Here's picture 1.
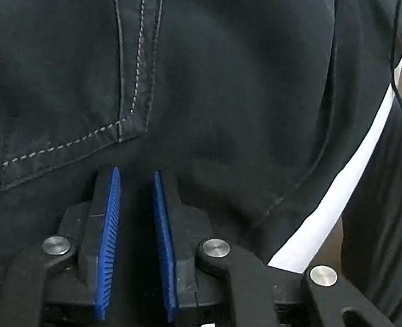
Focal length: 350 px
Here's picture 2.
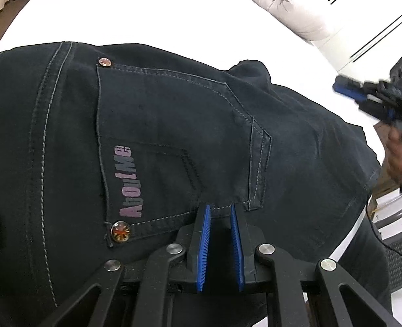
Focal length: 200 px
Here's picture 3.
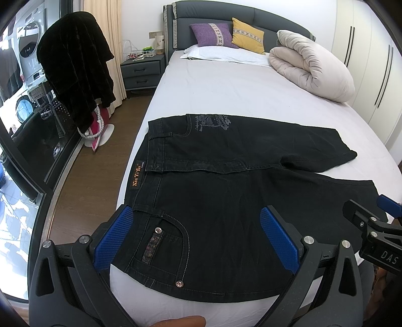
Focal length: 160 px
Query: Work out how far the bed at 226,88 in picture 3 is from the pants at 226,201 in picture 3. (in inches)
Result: 23.9
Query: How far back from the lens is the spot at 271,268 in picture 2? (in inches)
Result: 2.9
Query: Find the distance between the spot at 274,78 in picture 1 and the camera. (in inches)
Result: 6.3
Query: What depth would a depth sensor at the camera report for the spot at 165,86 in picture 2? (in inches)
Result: 6.4
